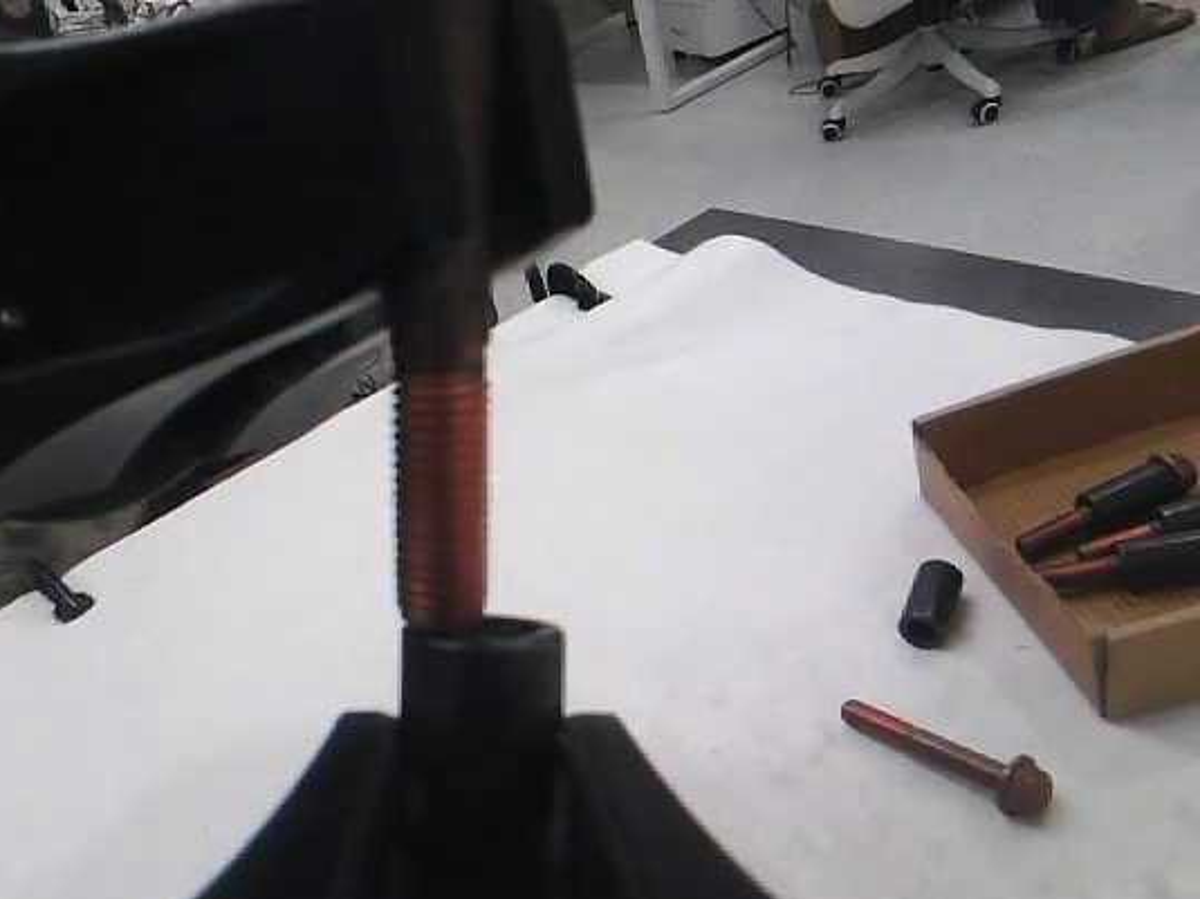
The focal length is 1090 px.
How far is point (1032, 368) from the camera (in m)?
0.559
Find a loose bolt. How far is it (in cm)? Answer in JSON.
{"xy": [947, 756], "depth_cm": 37.7}
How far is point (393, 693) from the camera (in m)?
0.508
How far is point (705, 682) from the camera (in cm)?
45.2
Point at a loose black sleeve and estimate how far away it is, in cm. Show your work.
Pixel: (929, 601)
Opposite edges: (918, 645), (946, 560)
Apparent size = √((946 − 918)² + (645 − 560)²) = 89 px
Physical size ≈ 3.7 cm
Distance from the camera = focal length × physical size / apparent size = 1090 × 3.7 / 89 = 45.3 cm
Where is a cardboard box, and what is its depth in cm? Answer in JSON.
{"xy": [1023, 592], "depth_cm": 41.3}
